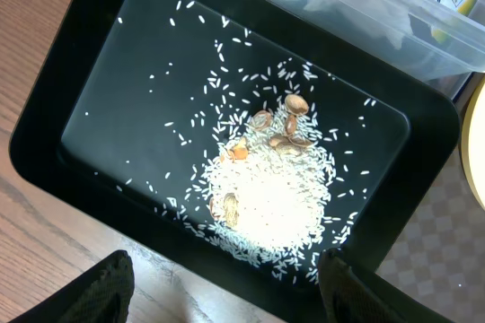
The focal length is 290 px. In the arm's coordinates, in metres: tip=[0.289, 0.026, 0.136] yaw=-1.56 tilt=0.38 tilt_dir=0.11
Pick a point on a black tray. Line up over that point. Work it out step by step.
Black tray: at (92, 142)
Going straight down, the gripper lands at: (228, 190)
Error right in the picture ≈ -0.116 m
Error up in the picture ≈ 0.037 m
Picture right, in the arm's axes = (cos(yaw), sin(yaw)) = (cos(-1.56), sin(-1.56)) = (0.011, -1.000)
Picture up, in the arm's axes = (-sin(yaw), cos(yaw)) = (1.000, 0.011)
Move = error right · picture right + error up · picture up = -0.116 · (0.011, -1.000) + 0.037 · (1.000, 0.011) = (0.036, 0.116) m
Goal = tip + move = (0.289, 0.026) + (0.036, 0.116) = (0.325, 0.142) m
Distance to move = √(0.036² + 0.116²) = 0.121 m
Lined up before the move (within 0.02 m)? 0.121 ≥ 0.02, so no
